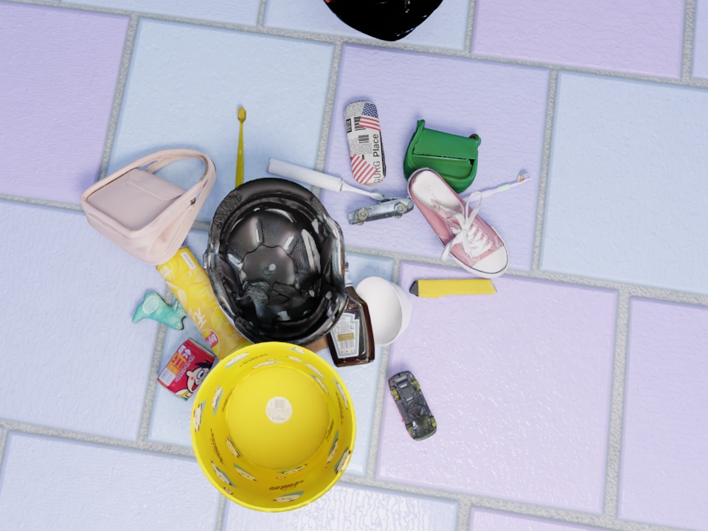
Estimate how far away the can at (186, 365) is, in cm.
116.3
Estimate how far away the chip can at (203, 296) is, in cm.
116.5
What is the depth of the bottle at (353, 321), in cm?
115.8
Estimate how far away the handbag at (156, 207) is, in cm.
119.0
